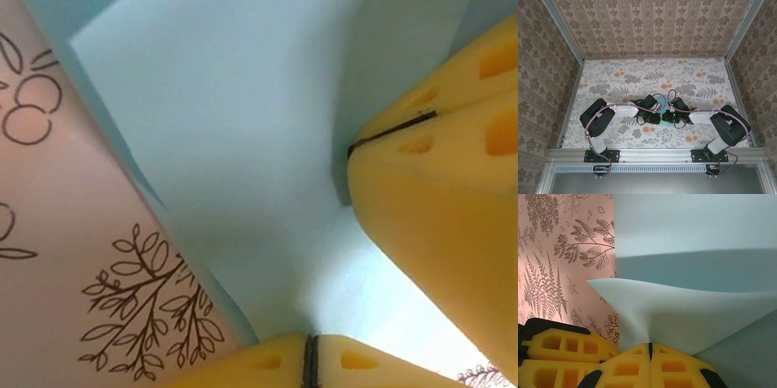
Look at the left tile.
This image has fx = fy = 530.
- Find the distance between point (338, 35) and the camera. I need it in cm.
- That's 8.0 centimetres.
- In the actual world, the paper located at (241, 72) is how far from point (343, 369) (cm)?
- 4.5 centimetres or so.
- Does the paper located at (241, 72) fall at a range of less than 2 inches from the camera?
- No.
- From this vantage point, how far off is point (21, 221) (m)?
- 0.068 metres from the camera.
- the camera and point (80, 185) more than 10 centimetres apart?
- No.
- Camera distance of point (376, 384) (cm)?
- 7.1 centimetres or so.
